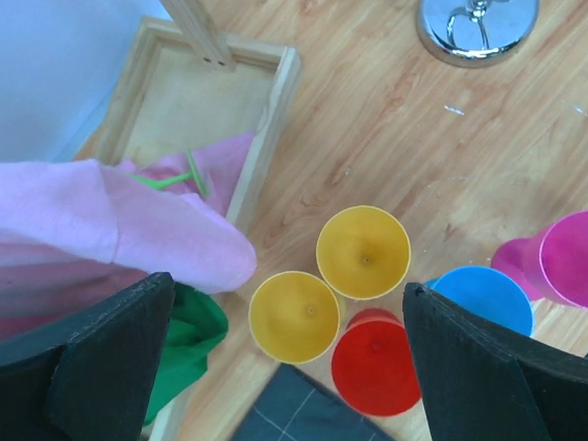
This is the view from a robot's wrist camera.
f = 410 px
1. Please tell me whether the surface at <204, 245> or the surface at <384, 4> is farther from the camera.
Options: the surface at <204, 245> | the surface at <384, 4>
the surface at <384, 4>
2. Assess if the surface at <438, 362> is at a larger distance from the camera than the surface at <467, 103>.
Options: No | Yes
No
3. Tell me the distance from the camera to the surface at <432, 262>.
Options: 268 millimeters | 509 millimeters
509 millimeters
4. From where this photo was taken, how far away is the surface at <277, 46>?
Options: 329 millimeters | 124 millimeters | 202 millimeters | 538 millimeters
538 millimeters
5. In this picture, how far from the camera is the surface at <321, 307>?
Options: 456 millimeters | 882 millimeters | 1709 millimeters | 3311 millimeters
456 millimeters
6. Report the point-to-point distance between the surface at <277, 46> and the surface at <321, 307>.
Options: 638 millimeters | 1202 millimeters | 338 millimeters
338 millimeters
